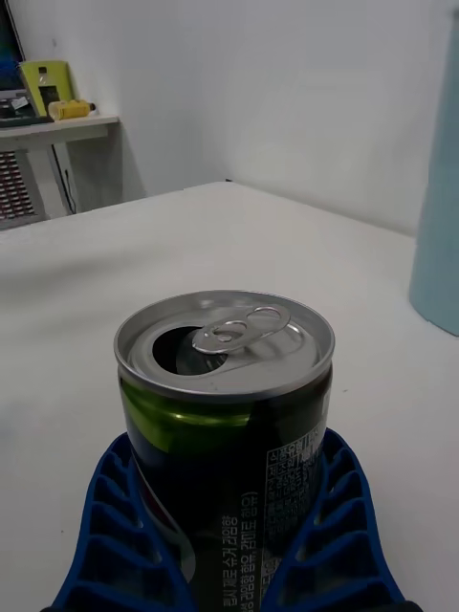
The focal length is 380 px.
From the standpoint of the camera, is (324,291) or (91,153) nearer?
(324,291)

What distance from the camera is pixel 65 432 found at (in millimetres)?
253

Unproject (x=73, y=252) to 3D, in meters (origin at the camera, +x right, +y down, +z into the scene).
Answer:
(-0.220, -0.081, 0.541)

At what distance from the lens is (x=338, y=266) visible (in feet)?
1.43

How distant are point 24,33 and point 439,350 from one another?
2970mm

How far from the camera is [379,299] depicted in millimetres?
366

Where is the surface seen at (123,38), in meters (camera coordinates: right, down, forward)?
(-0.301, -0.800, 1.098)

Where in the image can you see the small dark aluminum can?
[225,421]

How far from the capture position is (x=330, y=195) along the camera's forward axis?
1.990 feet

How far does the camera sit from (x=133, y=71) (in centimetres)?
111.7

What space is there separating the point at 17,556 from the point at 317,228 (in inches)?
19.50

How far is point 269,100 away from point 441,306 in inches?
20.10

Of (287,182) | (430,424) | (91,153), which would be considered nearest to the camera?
(430,424)

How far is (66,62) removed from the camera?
5.649ft

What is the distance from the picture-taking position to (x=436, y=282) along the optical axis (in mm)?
309

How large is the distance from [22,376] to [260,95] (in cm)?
61.3

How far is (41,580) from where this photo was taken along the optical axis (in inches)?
6.90

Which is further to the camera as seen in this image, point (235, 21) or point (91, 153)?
point (91, 153)
